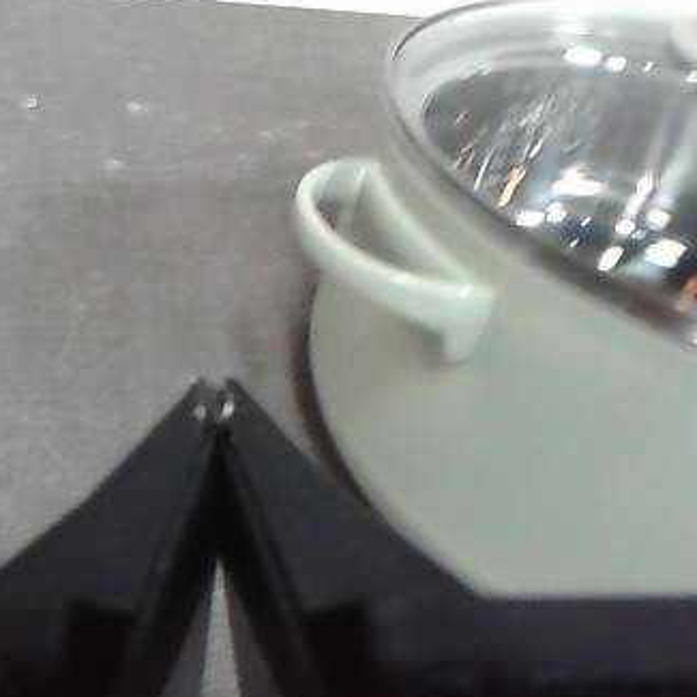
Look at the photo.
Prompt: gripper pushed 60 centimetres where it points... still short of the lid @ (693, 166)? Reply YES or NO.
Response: NO

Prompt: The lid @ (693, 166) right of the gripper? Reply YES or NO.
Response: YES

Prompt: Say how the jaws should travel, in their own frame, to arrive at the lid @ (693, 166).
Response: right: 20.4 centimetres / down: 5.4 centimetres / forward: 28.3 centimetres

